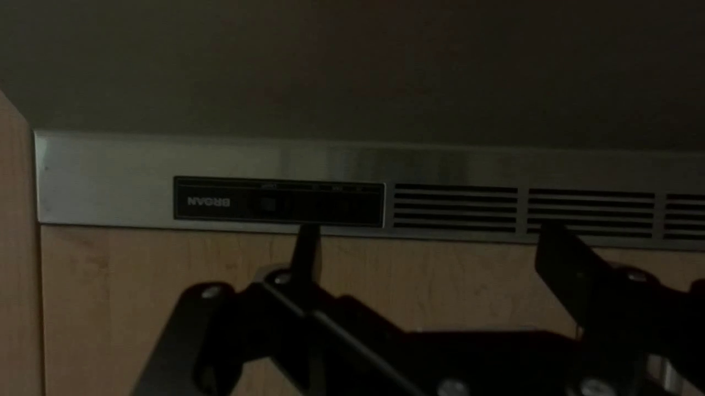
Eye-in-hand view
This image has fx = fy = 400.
The real width of the black control panel marked BROAN at (231, 200) is roughly 2.9 cm.
The distance from the camera to the black control panel marked BROAN at (231, 200) is 27.5 cm.
The real-world length of the black control panel marked BROAN at (231, 200) comes to approximately 14.4 cm.
